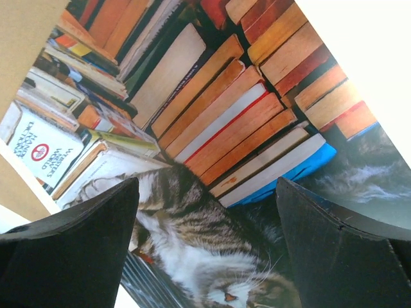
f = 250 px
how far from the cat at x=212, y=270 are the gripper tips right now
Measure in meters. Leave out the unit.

0.102

